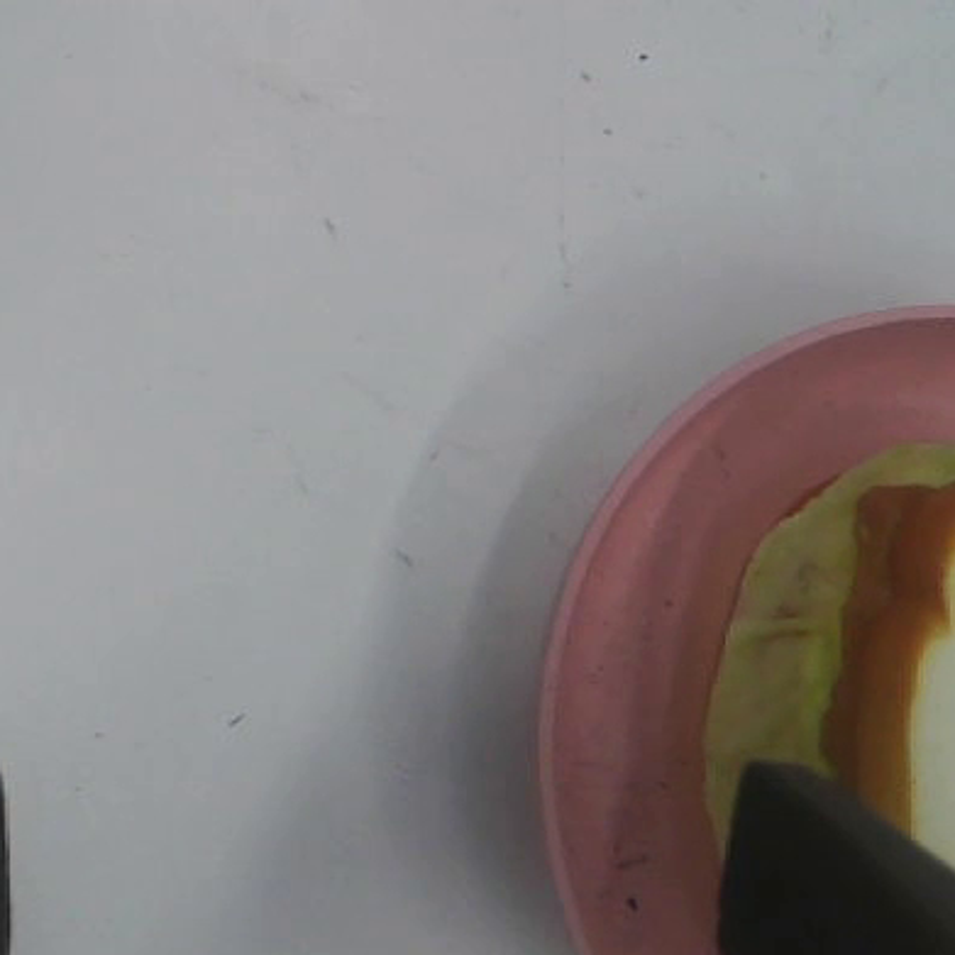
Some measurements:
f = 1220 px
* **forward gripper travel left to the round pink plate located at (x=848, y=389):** 183 mm.
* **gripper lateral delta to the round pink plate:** Right 118 mm.
